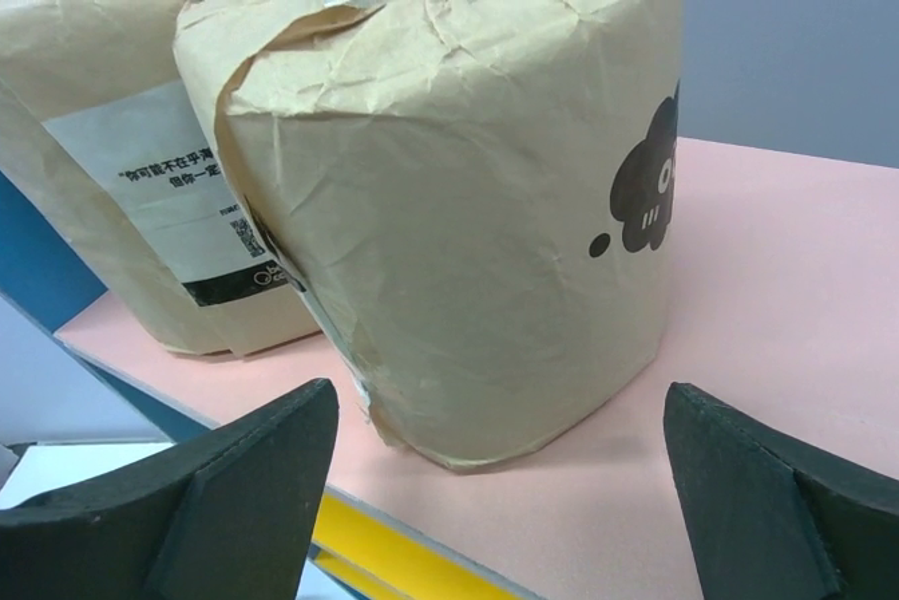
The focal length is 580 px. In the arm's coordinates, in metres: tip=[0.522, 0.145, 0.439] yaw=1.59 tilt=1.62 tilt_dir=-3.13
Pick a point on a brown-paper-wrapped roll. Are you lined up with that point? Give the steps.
Brown-paper-wrapped roll: pixel (442, 133)
Where the gripper would land if lowered vertically: (498, 391)
Error right in the picture ≈ 0.004 m
Error up in the picture ≈ -0.007 m (measured in the arm's xy plane; from this camera angle, the point appears above the landing spot)
Picture right, in the arm's axes = (cos(yaw), sin(yaw)) = (cos(1.59), sin(1.59)) = (-0.019, 1.000)
Picture up, in the arm's axes = (-sin(yaw), cos(yaw)) = (-1.000, -0.019)
Move = error right · picture right + error up · picture up = 0.004 · (-0.019, 1.000) + (-0.007) · (-1.000, -0.019) = (0.007, 0.004) m
New position = tip + move = (0.522, 0.145) + (0.007, 0.004) = (0.529, 0.149) m
Length of the move = √(0.007² + 0.004²) = 0.008 m
Lined up (within 0.02 m)? 0.008 < 0.02, so yes
